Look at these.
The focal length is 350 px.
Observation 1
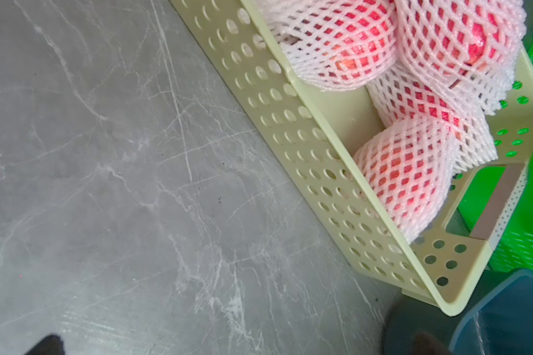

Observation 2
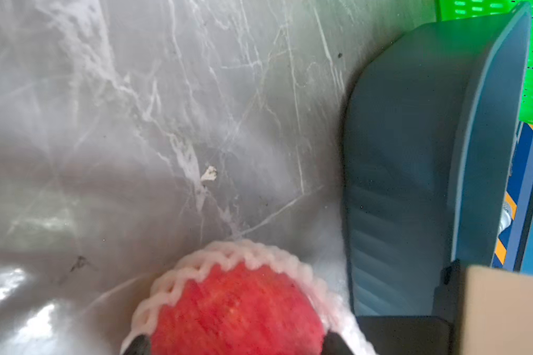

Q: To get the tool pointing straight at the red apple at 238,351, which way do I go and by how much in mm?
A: left 0 millimetres and up 4 millimetres
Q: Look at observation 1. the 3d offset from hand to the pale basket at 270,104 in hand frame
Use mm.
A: right 20 millimetres, up 13 millimetres and forward 149 millimetres
